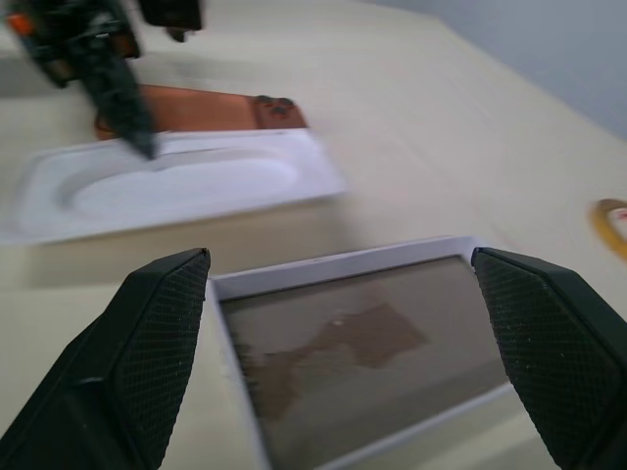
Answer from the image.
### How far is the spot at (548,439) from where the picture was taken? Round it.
Roughly 7 cm.

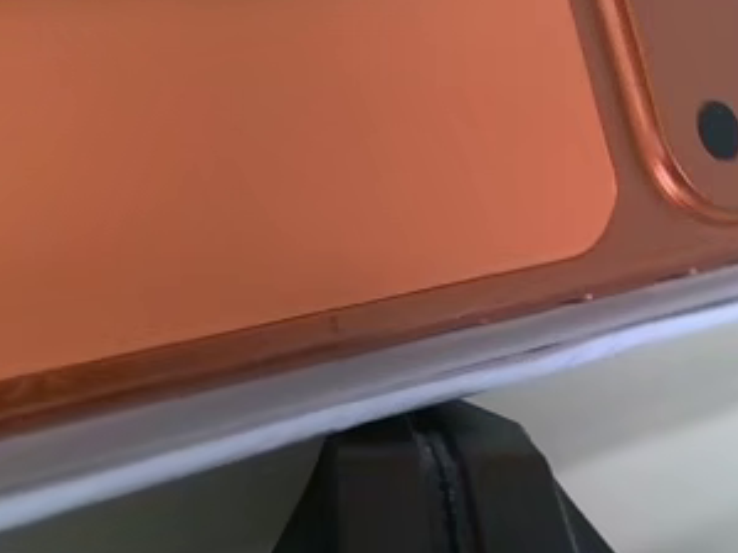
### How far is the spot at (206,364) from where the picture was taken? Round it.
Roughly 8 cm.

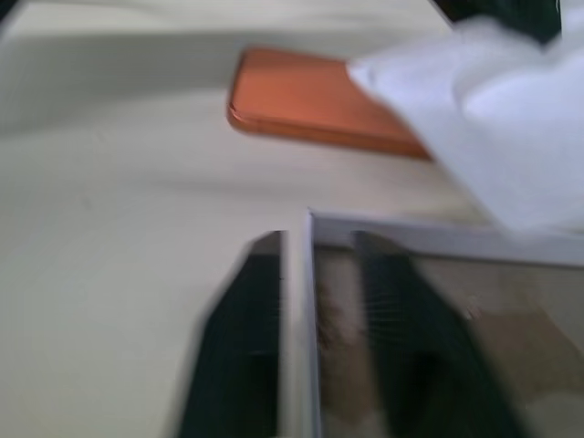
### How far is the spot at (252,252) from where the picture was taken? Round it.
Roughly 9 cm.

